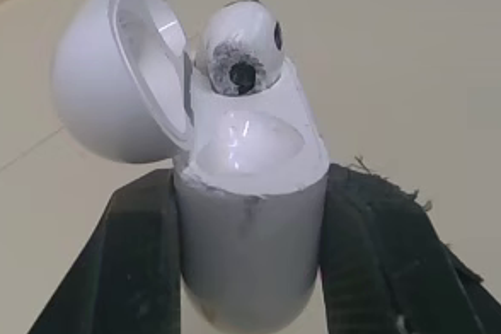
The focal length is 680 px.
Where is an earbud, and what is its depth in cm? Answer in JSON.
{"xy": [241, 53], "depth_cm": 9.0}
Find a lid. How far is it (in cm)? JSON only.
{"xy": [116, 79], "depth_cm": 8.1}
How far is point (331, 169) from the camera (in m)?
0.090
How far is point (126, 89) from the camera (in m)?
0.081
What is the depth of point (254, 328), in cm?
9.2
